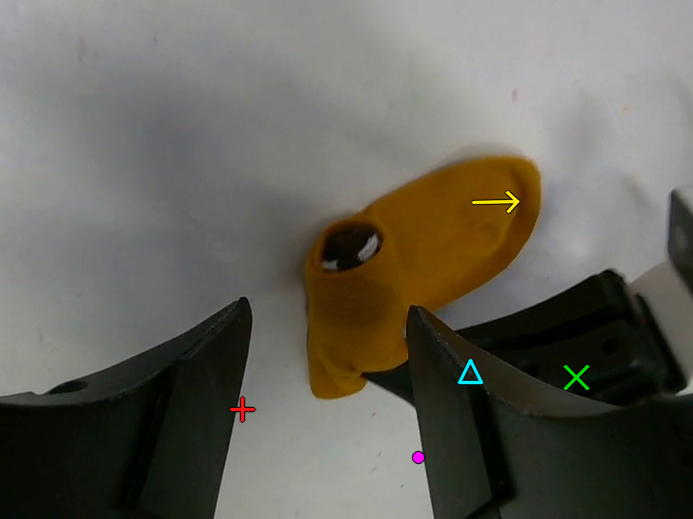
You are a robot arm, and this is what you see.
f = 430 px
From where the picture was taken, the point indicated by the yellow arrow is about 0.24 meters away.
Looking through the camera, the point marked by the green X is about 0.17 meters away.
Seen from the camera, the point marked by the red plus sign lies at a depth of 0.21 meters.
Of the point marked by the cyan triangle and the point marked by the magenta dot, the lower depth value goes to the point marked by the cyan triangle.
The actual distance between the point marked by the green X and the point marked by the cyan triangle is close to 0.11 meters.
